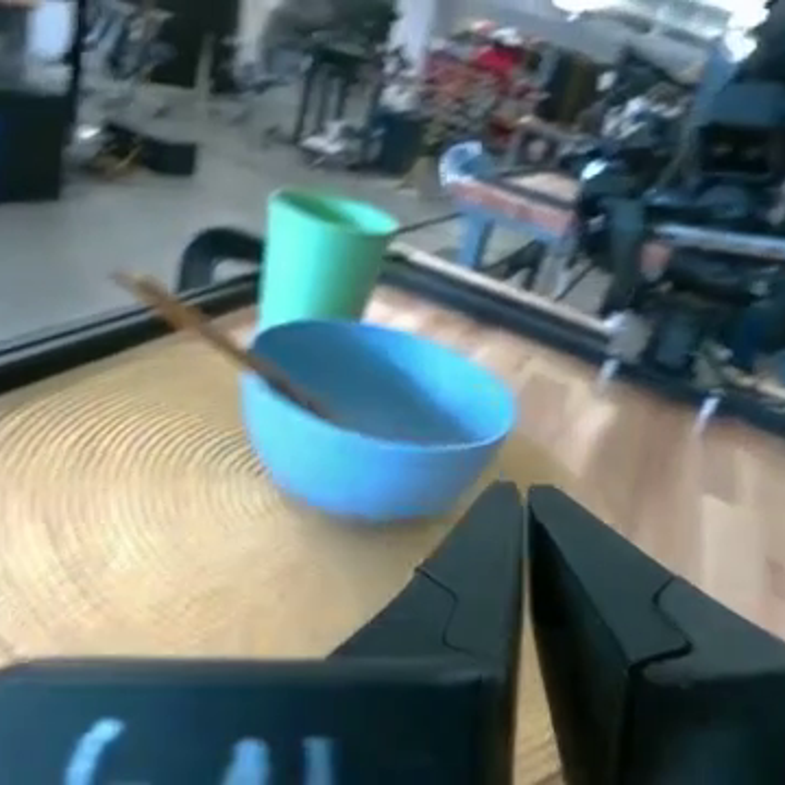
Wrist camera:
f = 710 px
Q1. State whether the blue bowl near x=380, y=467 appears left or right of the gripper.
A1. I'm going with left.

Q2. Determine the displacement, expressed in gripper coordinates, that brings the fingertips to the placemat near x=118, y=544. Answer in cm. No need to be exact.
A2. Measured from the fingertips in the gripper frame, the placemat near x=118, y=544 lies 17 centimetres to the left, 12 centimetres down and 19 centimetres forward.

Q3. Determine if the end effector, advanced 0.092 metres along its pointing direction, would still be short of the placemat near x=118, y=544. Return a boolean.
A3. True

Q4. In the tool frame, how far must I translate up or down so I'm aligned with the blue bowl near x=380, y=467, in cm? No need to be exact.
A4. The up/down offset of the blue bowl near x=380, y=467 from the tool axis, in the gripper's frame, is 9 centimetres down.

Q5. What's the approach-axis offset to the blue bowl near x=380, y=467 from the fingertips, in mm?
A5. Around 215 millimetres forward.

